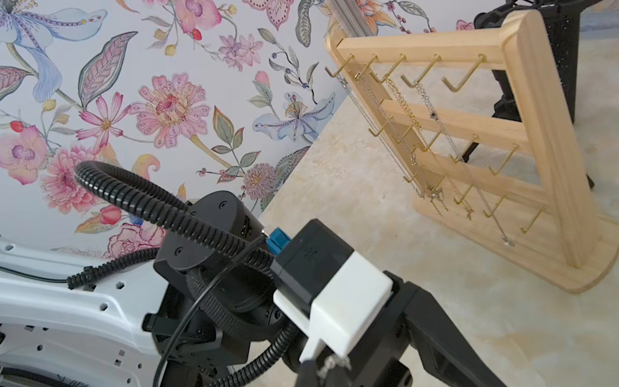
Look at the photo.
What distance is the pale wooden stand at <534, 129> from the camera at? Roughly is fine. Don't use digits.
Answer:
Twenty-four centimetres.
So how far away from us is the spot at <72, 56> in this picture? Roughly is fine. Don't use digits.
Answer:
Sixty-three centimetres.
For the log: distance between the pale wooden stand at <534, 129> and the spot at <528, 104>? Roughly is fine. Don't use digits.
Answer:
Two centimetres.
What's the distance from my viewpoint to the spot at <9, 358>? Roughly is fine. Don't use digits.
Answer:
Twenty-nine centimetres.
